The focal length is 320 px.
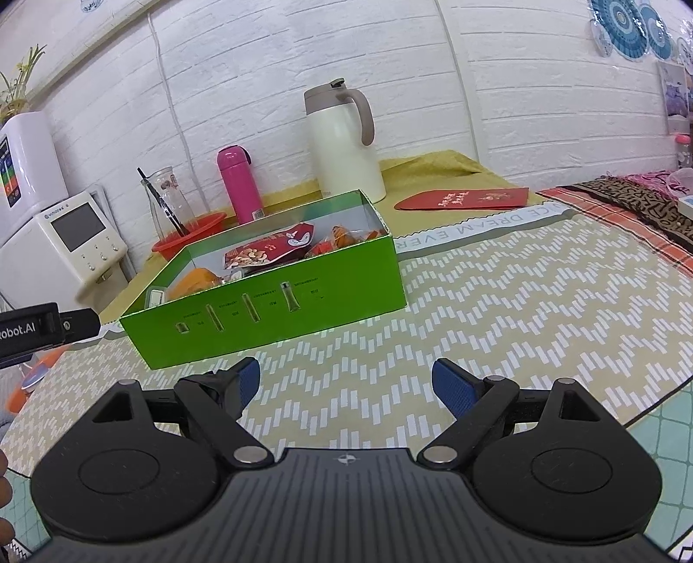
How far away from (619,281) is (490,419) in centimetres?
25.4

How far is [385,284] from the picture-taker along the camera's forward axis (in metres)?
0.27

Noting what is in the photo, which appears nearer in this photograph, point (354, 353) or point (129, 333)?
point (354, 353)

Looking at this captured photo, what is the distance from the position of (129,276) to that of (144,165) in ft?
1.06

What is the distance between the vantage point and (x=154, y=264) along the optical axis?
70.3 centimetres

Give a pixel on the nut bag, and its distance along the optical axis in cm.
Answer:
(269, 253), 33.3 cm

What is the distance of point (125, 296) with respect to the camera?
1.872 feet

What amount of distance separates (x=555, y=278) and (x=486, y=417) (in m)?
0.24

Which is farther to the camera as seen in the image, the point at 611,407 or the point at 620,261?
the point at 620,261

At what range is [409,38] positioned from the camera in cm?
56.7

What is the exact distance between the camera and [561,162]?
691 mm

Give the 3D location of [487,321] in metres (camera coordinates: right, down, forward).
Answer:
(0.107, 0.031, 0.232)

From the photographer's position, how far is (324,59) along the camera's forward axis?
58.9cm

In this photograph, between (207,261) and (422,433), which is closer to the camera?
(422,433)

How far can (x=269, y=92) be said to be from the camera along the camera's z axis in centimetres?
61.8

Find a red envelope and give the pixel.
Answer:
(464, 199)

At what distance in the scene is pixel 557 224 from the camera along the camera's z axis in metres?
0.34

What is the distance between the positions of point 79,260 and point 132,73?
47.9 cm

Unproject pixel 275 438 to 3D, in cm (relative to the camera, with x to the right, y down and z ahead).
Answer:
(-4.7, 10.2, 18.9)
